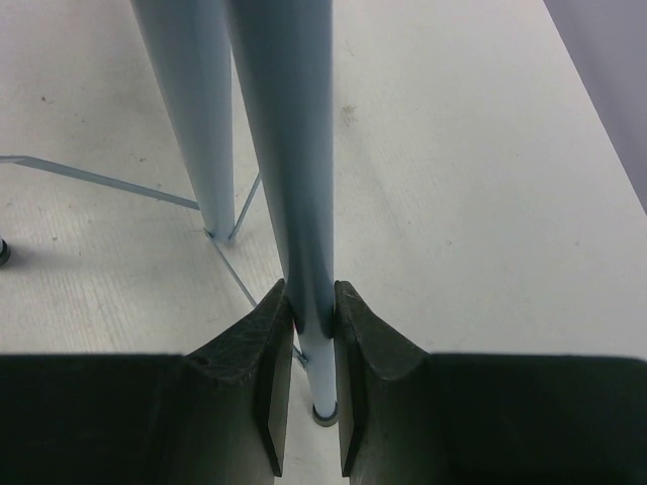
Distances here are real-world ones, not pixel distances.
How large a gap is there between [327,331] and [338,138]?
9.33 inches

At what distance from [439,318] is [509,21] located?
0.309 m

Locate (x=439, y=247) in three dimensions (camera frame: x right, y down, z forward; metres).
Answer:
(0.099, 0.005, 0.334)

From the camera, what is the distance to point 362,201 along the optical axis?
329mm

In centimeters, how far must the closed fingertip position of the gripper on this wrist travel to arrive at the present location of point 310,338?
2.2

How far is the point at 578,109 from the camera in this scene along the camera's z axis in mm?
392

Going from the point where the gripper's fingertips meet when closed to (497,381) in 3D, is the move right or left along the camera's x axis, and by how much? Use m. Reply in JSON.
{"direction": "right", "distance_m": 0.017}

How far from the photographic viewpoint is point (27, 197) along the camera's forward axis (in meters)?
0.280

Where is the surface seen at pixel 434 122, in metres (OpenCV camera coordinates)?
(0.102, -0.107, 0.357)

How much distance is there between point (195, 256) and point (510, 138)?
0.982 ft

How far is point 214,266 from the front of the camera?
29.6 centimetres

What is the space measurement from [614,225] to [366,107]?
26.1cm

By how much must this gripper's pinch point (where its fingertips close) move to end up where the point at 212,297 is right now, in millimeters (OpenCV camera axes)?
(-77, 23, 142)

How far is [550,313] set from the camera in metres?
0.343

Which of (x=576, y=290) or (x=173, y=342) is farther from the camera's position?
(x=576, y=290)

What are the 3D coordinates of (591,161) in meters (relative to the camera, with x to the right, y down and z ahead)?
(0.263, -0.078, 0.383)

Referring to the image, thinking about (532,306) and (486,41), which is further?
(486,41)

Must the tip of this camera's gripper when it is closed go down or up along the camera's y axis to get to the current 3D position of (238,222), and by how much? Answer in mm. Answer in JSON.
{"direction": "up", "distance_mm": 33}

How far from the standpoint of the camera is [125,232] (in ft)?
0.946

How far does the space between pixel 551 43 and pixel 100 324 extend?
48.4 cm

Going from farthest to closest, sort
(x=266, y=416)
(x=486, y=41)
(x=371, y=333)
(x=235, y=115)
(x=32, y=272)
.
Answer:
(x=486, y=41) → (x=235, y=115) → (x=32, y=272) → (x=371, y=333) → (x=266, y=416)

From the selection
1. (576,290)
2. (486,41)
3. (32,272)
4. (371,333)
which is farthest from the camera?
(486,41)

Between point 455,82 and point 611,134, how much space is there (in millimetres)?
177

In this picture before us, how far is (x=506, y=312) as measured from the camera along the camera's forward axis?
335 mm

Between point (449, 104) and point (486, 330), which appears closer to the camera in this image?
point (486, 330)

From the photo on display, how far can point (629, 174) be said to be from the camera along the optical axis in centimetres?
39.4

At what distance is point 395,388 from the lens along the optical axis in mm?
44
